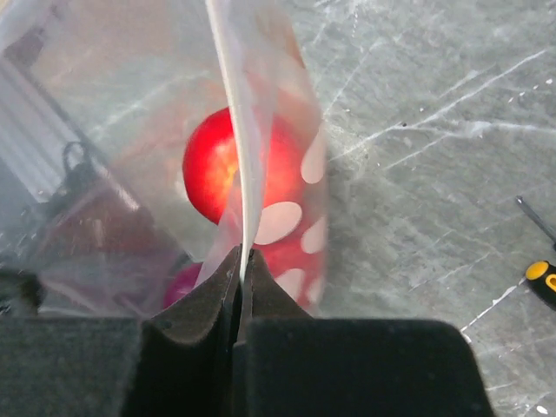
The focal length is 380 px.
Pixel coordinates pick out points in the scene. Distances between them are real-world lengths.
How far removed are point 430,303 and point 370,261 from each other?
60mm

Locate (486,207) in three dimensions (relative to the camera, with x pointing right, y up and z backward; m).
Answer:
(0.172, 0.001, -0.317)

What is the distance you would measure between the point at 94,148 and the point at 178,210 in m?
0.116

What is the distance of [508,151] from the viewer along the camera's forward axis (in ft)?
1.023

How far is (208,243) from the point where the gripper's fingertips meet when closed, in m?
0.231

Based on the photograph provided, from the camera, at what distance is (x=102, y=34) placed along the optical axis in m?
0.391

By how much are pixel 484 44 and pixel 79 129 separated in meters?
0.394

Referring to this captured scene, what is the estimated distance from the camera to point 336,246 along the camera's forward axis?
34.5 cm

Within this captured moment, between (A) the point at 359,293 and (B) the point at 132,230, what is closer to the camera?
(A) the point at 359,293

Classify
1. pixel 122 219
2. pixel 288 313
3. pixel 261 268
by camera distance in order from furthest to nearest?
pixel 122 219 → pixel 261 268 → pixel 288 313

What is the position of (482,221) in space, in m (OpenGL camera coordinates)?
(0.169, -0.010, -0.318)

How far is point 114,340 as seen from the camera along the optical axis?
3.2 centimetres

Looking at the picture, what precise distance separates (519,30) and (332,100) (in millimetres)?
155

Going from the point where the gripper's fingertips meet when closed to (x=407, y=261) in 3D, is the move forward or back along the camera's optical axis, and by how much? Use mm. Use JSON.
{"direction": "forward", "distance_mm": 183}

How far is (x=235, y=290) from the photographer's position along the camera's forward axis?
3.90 inches

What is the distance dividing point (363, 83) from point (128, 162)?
0.247m

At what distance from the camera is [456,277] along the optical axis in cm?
32.4

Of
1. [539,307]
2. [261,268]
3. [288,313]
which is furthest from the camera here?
[539,307]

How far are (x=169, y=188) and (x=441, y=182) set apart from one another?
0.839 ft

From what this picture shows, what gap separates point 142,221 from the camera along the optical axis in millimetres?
378

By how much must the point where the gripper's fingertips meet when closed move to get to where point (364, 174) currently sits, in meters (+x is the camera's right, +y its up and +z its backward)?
(0.089, 0.048, -0.189)

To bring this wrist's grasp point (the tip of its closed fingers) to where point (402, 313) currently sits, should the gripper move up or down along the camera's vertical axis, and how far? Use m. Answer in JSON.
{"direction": "down", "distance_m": 0.074}

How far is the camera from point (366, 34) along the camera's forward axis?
33.3 centimetres

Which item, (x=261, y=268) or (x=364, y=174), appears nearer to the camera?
(x=261, y=268)

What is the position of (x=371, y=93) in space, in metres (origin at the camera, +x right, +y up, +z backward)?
(0.081, 0.101, -0.334)

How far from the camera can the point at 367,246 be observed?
1.113 feet
